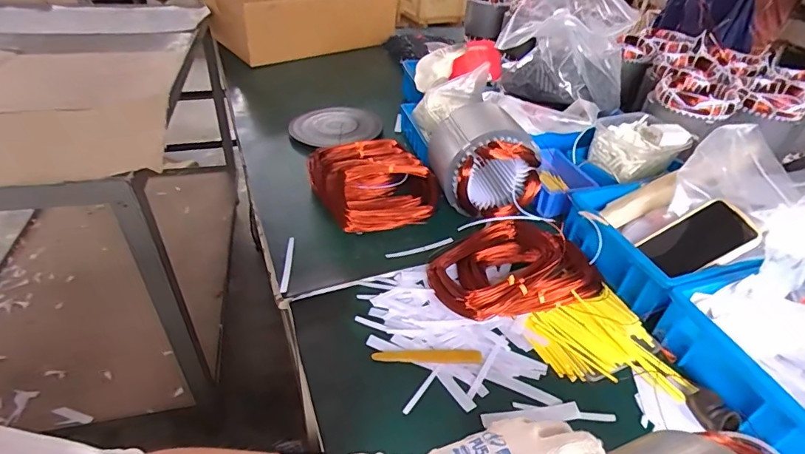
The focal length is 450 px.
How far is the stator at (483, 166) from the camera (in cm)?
72.5
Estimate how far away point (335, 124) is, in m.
0.981
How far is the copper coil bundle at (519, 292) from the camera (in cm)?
62.7
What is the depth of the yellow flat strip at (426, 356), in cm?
54.0
